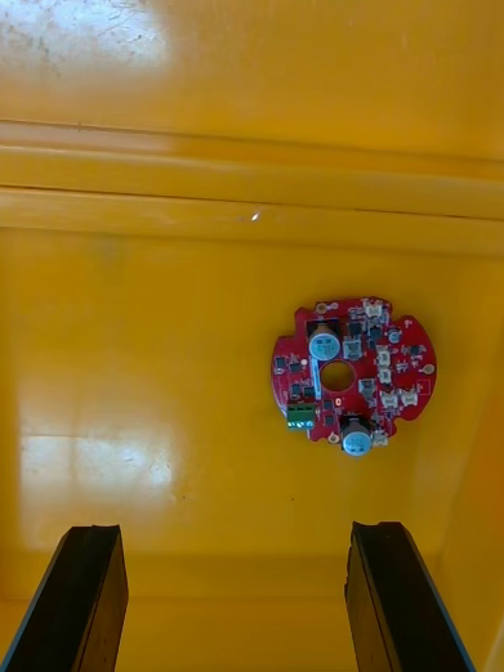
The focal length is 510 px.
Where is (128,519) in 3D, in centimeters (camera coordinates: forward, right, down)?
(32.8, -7.9, 11.7)

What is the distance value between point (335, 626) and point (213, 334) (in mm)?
231

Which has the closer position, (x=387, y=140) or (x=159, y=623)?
(x=387, y=140)

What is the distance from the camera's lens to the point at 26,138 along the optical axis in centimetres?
22.4

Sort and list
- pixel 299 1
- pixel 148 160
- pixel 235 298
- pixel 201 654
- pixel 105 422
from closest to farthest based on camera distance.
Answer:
pixel 148 160, pixel 299 1, pixel 235 298, pixel 105 422, pixel 201 654

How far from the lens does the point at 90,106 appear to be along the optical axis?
0.747ft

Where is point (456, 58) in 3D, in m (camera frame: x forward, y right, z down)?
(0.232, 0.097, -0.131)

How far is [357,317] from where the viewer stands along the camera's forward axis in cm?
27.1

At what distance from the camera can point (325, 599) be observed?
370 mm

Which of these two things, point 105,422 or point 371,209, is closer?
point 371,209

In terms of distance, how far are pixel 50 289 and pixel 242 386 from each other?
0.118 meters

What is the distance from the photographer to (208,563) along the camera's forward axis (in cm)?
34.8

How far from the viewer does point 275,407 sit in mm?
302

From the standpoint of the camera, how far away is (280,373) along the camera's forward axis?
11.39 inches

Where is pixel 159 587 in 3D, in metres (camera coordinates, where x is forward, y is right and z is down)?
(0.354, -0.063, 0.171)

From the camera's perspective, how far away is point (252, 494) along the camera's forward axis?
0.327 metres

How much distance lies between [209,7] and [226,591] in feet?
1.162

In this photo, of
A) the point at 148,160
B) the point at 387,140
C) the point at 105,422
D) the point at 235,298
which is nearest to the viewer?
the point at 148,160

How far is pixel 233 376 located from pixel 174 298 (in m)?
0.058

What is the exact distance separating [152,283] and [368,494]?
19.4cm

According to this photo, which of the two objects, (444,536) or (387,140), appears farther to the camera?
(444,536)

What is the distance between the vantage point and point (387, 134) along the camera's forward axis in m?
0.244

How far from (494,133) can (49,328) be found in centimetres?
25.1
